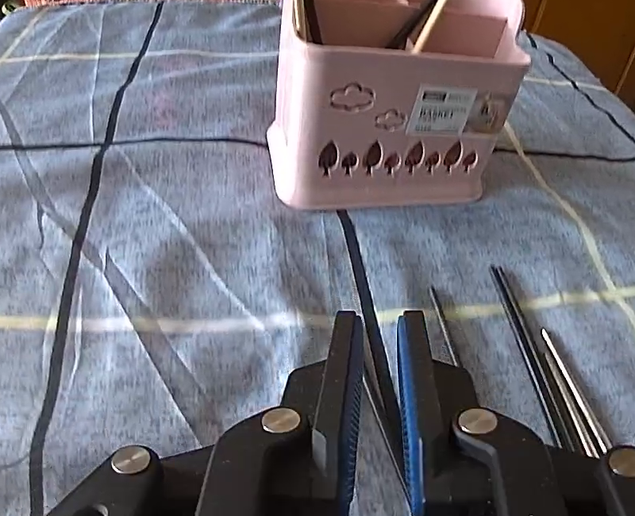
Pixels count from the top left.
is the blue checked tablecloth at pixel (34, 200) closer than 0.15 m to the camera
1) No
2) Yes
1
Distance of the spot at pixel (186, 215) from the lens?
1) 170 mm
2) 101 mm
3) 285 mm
3
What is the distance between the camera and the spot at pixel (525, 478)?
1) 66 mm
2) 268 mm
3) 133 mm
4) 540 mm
1
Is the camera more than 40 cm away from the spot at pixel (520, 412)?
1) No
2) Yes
1
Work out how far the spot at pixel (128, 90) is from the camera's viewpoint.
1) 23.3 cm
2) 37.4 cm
2
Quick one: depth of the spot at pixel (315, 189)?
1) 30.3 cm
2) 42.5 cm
1
